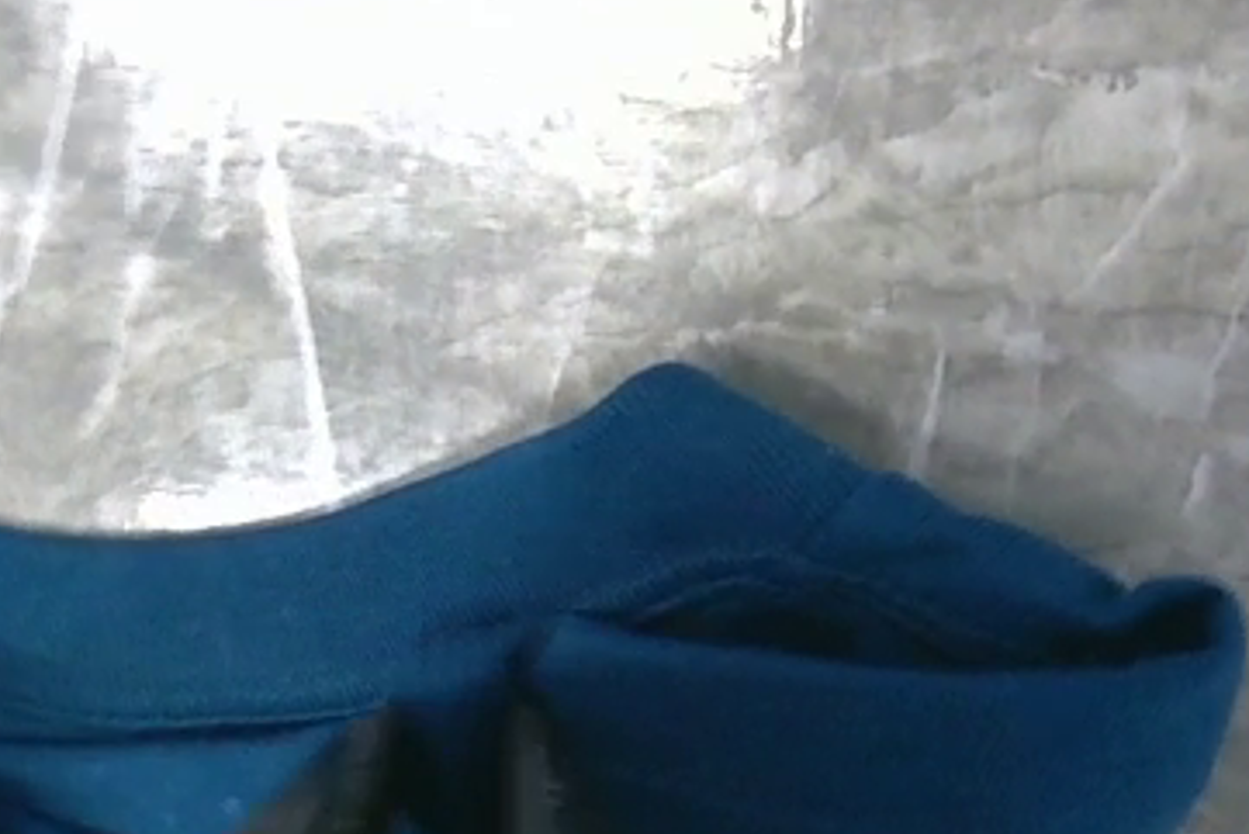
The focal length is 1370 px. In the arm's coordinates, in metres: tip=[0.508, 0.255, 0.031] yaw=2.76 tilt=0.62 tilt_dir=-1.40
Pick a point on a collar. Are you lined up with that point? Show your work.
Collar: pixel (60, 635)
Going straight down, the gripper lands at: (455, 736)
Gap right in the image: about -0.054 m
Gap up in the image: about 0.004 m
Image right, in the arm's axes = (cos(yaw), sin(yaw)) = (cos(2.76), sin(2.76)) = (-0.928, 0.372)
Image up, in the arm's axes = (-sin(yaw), cos(yaw)) = (-0.372, -0.928)
Move = gap right * image right + gap up * image up = -0.054 * (-0.928, 0.372) + 0.004 * (-0.372, -0.928) = (0.049, -0.024) m
New position = tip + move = (0.508, 0.255) + (0.049, -0.024) = (0.557, 0.231) m
Distance to move = sqrt(0.049^2 + (-0.024)^2) = 0.055 m
Lined up (within 0.02 m)? 0.055 >= 0.02, so no
